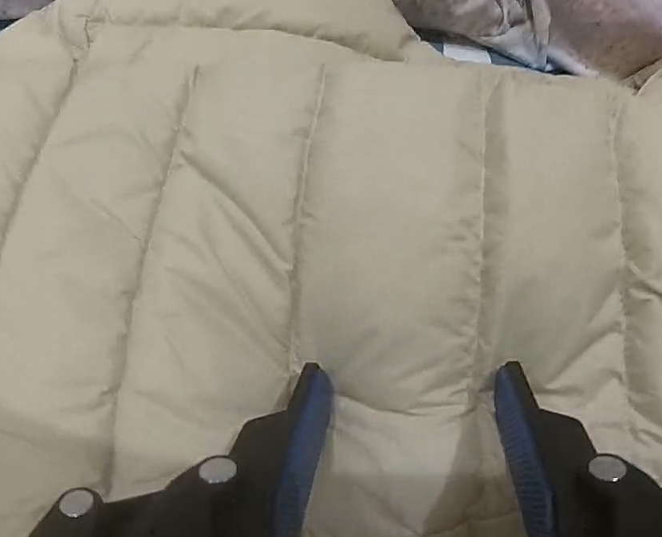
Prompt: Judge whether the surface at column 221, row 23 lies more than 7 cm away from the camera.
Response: Yes

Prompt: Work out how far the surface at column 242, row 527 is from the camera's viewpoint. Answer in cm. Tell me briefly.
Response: Somewhere near 7.0 cm.

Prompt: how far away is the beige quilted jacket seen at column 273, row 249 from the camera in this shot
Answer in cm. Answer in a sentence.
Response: The camera is 12.9 cm from the beige quilted jacket seen at column 273, row 249.

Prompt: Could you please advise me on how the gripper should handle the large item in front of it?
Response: Please pinch a fold of the soft material gently and lift it slowly, so that it doesn't snag or tear.

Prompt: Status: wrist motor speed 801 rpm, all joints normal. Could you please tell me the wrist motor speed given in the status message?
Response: The wrist motor speed is given as 801 rpm.

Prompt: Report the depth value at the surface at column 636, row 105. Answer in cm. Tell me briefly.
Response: Estimated at 13.0 cm.

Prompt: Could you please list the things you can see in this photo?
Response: I can see a padded beige item with stitched seams, two dark gripper fingers with blue inner pads, and some other fabric along the top edge.

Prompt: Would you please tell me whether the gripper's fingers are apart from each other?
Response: Yes, there is an open gap between the two fingers.

